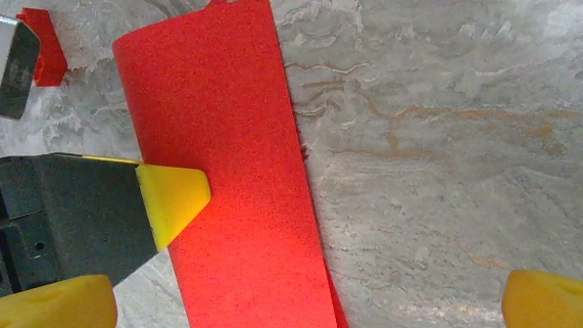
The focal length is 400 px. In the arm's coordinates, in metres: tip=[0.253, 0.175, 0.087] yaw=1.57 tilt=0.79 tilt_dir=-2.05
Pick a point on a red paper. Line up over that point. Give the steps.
Red paper: pixel (203, 77)
Where the gripper would land: (439, 219)
Error right in the picture ≈ -0.110 m
Error up in the picture ≈ 0.056 m
Picture right, in the arm's axes = (cos(yaw), sin(yaw)) = (cos(1.57), sin(1.57)) = (0.001, 1.000)
Picture up, in the arm's axes = (-sin(yaw), cos(yaw)) = (-1.000, 0.001)
Move = error right × picture right + error up × picture up = -0.110 × (0.001, 1.000) + 0.056 × (-1.000, 0.001) = (-0.056, -0.110) m
Target = tip + move = (0.253, 0.175) + (-0.056, -0.110) = (0.197, 0.065) m
Distance to move = √((-0.056)² + (-0.110)²) = 0.123 m
Already lined up (within 0.02 m)? 0.123 ≥ 0.02, so no
